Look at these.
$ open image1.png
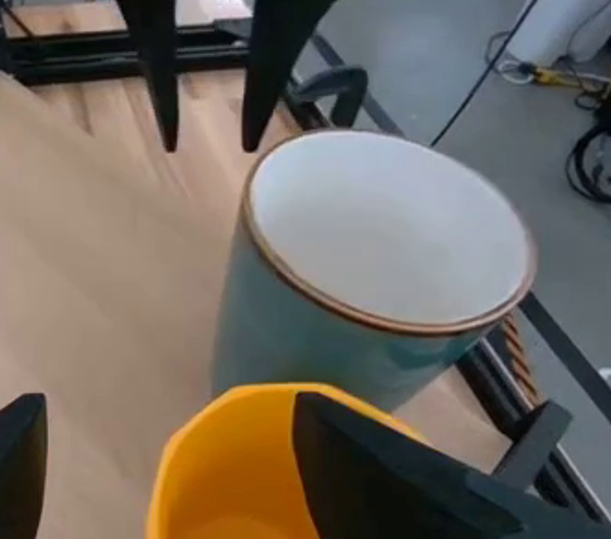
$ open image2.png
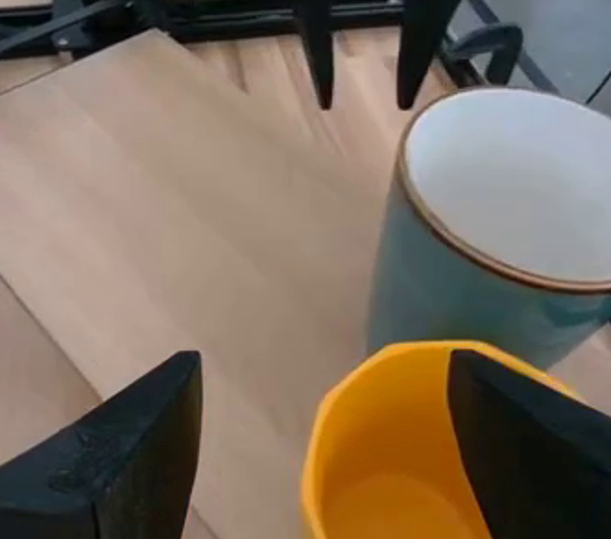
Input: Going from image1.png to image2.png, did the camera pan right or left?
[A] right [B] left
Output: [B]
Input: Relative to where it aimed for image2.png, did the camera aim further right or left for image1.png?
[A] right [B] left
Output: [A]
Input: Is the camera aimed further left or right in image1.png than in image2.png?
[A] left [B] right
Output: [B]
